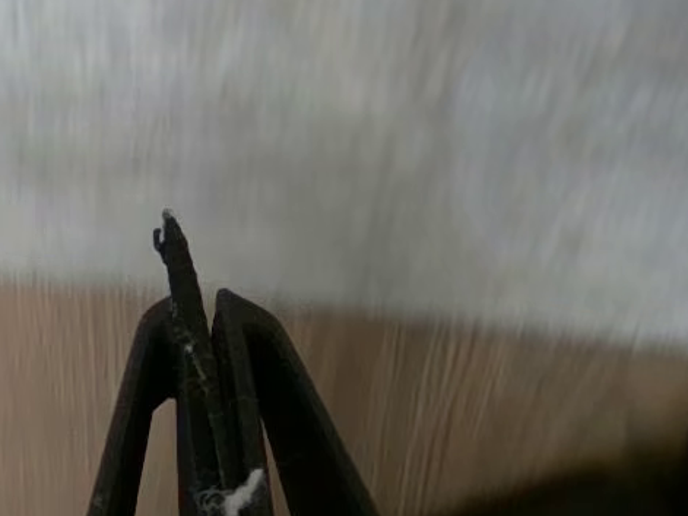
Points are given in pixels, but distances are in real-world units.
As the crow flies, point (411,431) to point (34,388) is 21.9 cm.
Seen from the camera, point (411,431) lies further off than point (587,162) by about 8.1 cm.
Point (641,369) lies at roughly 56.7 cm from the camera.
